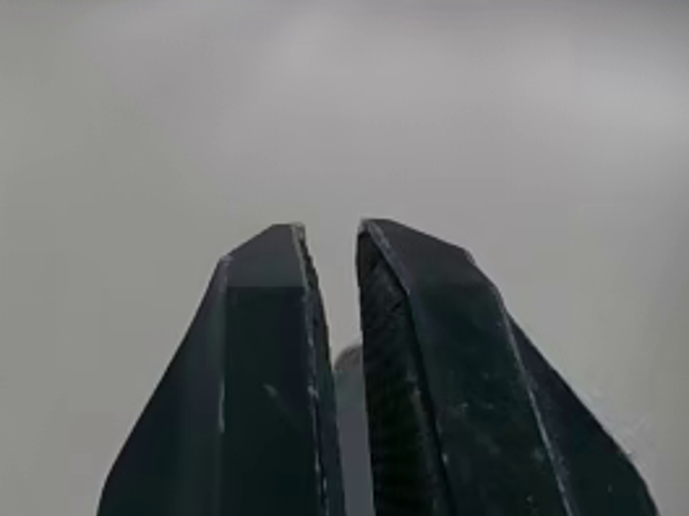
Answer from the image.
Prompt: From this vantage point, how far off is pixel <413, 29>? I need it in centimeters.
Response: Around 33.9 cm.

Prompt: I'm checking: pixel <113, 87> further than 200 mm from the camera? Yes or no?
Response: yes

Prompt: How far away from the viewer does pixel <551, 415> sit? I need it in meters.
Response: Maybe 0.071 m.

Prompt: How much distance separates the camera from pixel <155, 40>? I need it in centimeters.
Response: Around 31.1 cm.

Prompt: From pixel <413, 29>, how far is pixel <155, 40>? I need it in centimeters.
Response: It's about 8.6 cm.

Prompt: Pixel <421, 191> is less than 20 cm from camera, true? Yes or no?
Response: no

